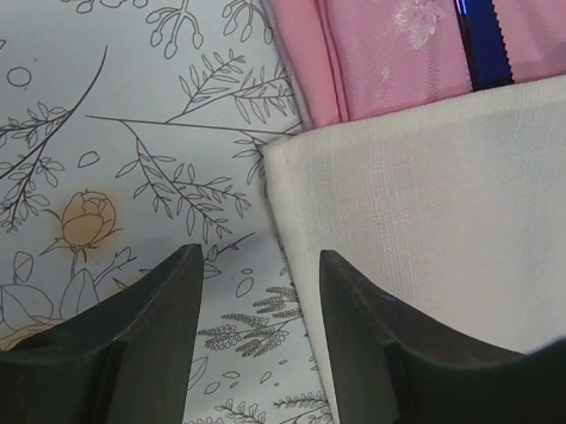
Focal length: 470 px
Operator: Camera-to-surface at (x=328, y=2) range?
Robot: 14.7 cm.
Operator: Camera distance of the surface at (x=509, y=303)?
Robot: 20.9 cm.
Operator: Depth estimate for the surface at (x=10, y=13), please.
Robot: 12.7 cm.
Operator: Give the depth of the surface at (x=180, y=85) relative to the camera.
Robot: 14.8 cm.
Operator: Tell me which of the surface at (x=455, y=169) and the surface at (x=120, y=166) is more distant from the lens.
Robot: The surface at (x=455, y=169).
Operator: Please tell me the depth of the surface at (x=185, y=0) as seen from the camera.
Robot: 14.2 cm.
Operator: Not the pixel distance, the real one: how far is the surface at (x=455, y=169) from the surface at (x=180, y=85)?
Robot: 10.6 cm.
